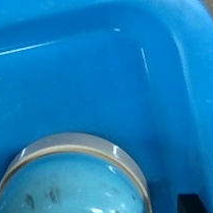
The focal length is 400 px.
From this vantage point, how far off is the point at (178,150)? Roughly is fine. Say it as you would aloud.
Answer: Fifteen centimetres.
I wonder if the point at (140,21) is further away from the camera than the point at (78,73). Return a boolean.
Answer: False
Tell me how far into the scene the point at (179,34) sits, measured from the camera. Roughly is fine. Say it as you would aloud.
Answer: Twelve centimetres.
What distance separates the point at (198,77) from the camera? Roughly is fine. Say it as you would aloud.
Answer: Thirteen centimetres.
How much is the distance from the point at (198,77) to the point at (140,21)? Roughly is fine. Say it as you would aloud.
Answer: Three centimetres.
